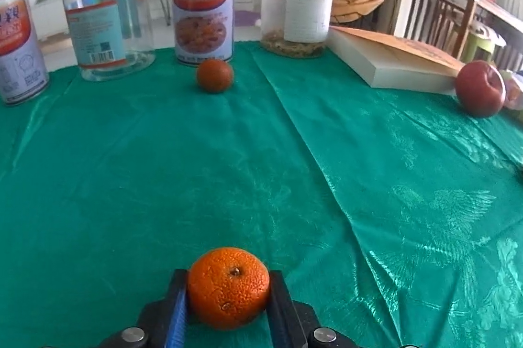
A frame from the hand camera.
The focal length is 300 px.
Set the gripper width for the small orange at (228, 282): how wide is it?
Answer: 0.031 m
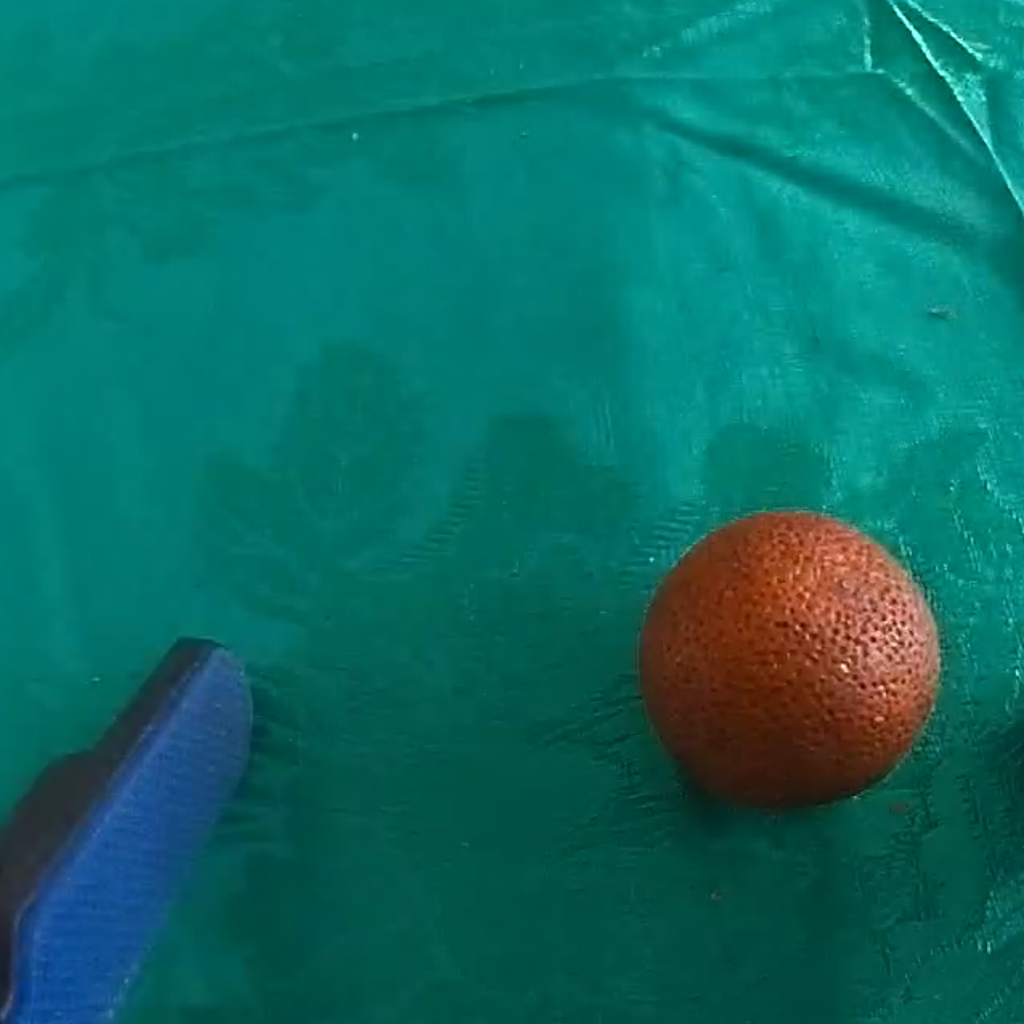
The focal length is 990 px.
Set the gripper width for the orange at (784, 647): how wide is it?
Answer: 0.030 m
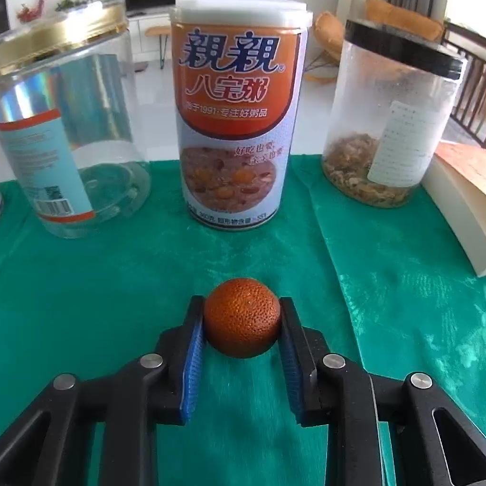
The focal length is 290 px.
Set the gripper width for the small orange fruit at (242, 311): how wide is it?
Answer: 0.027 m
